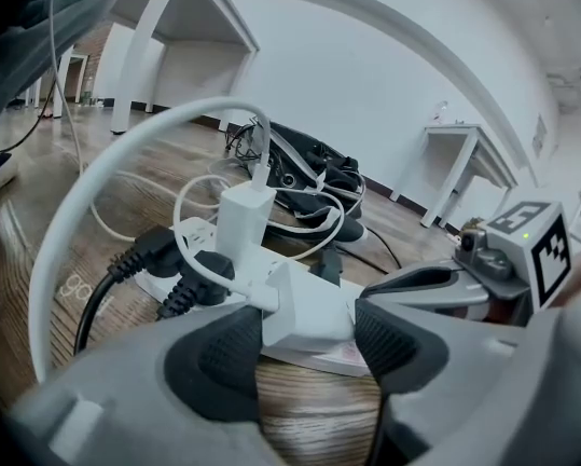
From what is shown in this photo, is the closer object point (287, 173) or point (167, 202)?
point (167, 202)

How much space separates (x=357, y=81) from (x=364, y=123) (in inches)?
13.93

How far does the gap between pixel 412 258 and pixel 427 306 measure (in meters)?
0.357

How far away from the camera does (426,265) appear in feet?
0.441

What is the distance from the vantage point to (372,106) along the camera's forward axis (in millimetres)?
988

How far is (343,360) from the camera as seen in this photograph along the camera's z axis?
0.322 feet

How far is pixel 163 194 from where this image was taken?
0.787 feet

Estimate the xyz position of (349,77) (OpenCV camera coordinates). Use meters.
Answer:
(0.426, -1.218, 0.899)

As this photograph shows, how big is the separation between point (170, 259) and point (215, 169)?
1.231 feet

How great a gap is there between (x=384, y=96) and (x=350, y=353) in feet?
5.275

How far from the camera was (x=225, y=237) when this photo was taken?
122mm

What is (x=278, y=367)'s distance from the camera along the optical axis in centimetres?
10.9

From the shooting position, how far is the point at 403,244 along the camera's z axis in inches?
16.98

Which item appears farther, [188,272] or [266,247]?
[266,247]

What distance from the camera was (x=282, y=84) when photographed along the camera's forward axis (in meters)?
1.001

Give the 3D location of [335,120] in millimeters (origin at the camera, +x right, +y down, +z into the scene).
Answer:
(342, -902, 1096)

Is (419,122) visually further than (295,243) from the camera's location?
Yes
